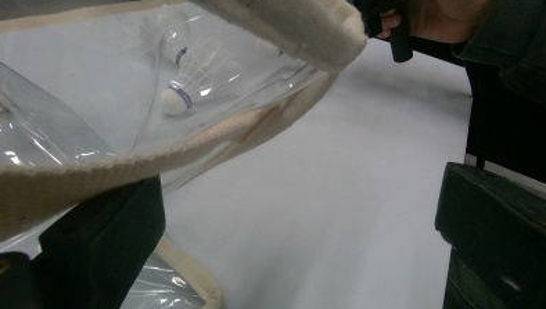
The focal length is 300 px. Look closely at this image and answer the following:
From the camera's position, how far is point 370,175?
0.258 meters

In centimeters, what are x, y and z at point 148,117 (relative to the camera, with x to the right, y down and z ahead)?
(-11.1, -3.3, 26.7)

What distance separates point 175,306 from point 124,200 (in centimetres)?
10.0

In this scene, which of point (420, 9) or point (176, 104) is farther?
point (420, 9)

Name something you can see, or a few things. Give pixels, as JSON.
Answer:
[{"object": "cloth edging", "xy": [72, 178]}]

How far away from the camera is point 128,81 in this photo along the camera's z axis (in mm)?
307

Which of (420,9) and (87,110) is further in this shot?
(420,9)

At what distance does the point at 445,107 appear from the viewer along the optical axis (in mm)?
383

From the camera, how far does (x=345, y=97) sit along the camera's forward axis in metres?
0.358

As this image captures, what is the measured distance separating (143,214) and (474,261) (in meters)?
0.082

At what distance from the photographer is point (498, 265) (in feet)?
0.215

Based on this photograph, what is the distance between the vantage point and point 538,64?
1.055 ft

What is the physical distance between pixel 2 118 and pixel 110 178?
0.244 meters

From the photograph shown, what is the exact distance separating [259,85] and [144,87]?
0.123 metres

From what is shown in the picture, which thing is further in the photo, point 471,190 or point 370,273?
point 370,273

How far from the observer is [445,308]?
0.177 m

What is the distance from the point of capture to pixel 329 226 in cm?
20.9

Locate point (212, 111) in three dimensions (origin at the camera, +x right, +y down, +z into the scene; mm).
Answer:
(-59, -42, 292)
